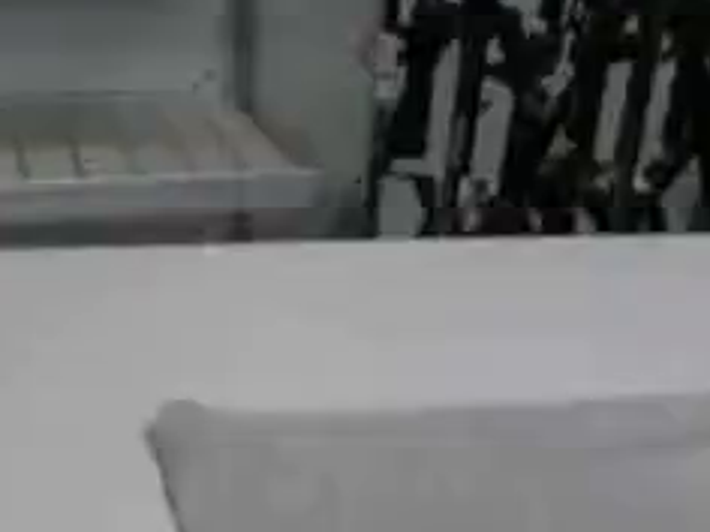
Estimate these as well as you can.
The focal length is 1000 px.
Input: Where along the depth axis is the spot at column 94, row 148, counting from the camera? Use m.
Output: approximately 1.116 m
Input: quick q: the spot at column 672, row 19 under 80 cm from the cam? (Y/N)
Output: N
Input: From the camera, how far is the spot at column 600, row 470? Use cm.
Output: approximately 45.5 cm
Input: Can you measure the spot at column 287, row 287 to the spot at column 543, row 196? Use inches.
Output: approximately 29.8 in
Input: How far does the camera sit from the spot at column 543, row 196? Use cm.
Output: approximately 131.9 cm
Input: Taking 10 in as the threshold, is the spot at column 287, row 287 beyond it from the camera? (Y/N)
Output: Y
